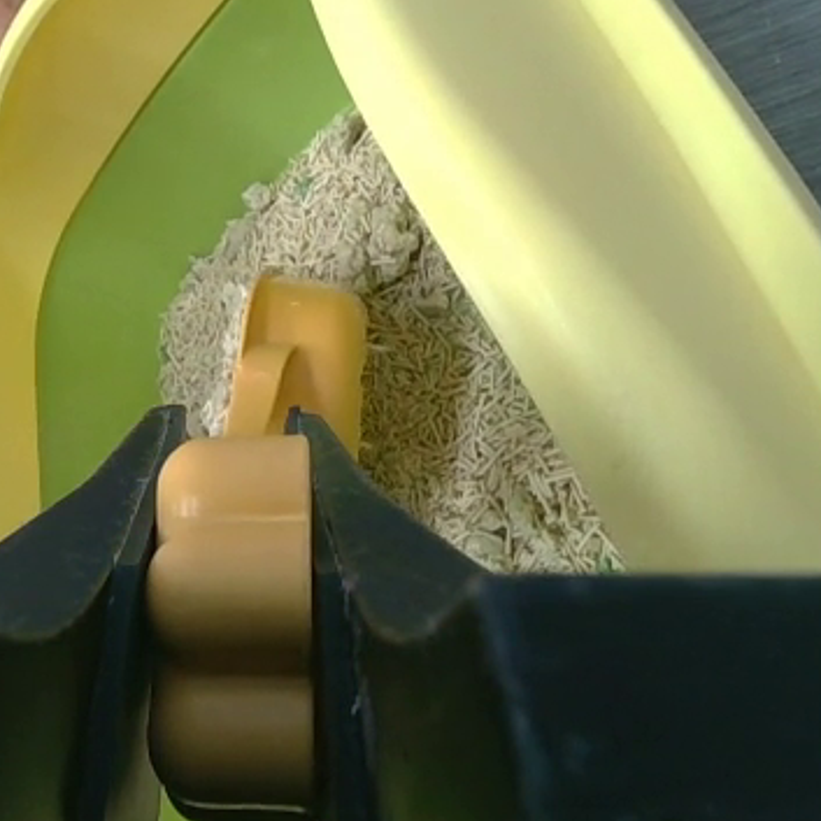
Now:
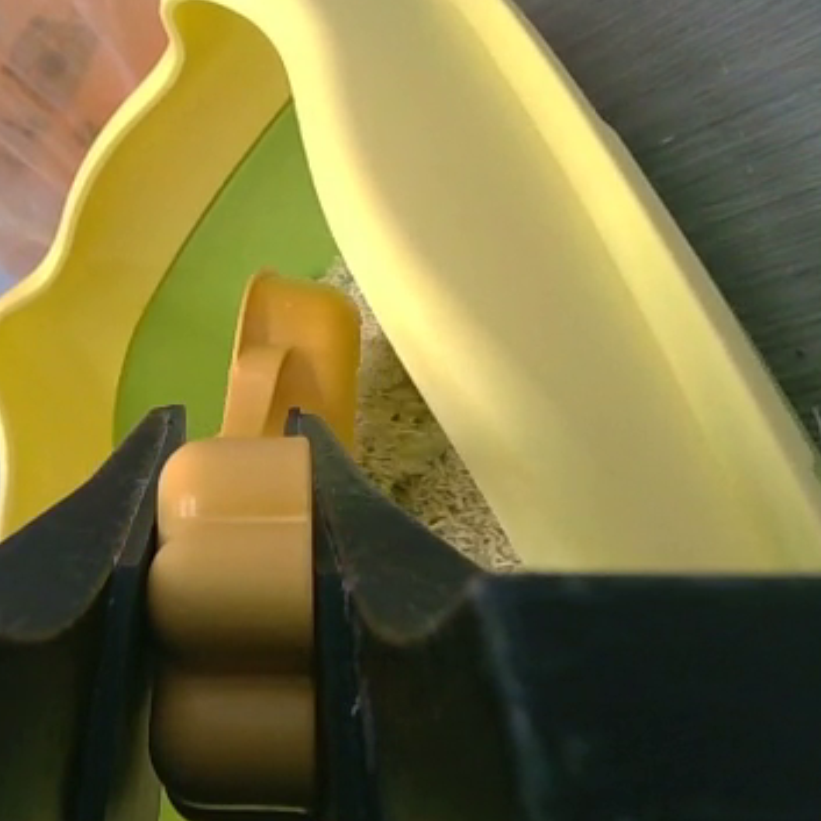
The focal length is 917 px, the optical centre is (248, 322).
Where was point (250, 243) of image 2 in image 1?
[195, 136]
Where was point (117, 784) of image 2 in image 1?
on the gripper
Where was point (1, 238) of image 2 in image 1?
out of view
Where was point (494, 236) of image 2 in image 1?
[547, 91]
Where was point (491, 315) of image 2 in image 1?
[557, 180]
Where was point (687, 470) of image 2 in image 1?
[779, 376]
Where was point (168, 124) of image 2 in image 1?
out of view
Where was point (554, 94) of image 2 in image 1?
out of view
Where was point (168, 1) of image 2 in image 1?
out of view
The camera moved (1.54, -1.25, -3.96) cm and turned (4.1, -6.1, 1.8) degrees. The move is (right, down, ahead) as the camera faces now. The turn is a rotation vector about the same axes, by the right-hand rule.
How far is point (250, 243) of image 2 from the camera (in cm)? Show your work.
Same point in image 1: (195, 136)
Lens distortion: small
Without the rotation = (195, 136) rotated by (-4.1, 6.1, -1.8) degrees = (288, 204)
Disparity in y = 204 - 243 = -39 px
Pixels from centre = 204 - 322 = -118 px
Depth = (focal length · move down - pixels from centre · move ahead) / disparity = (917 · (-1.25) - (-118) · (-3.96)) / (-39) = (-1146.25 - 467.28) / (-39) = -1613.53 / (-39) = 41.4 cm
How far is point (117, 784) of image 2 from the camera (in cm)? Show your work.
Same point in image 1: it moves with the camera, so can't triangulate
Depth by eye ≈ 8.3 cm
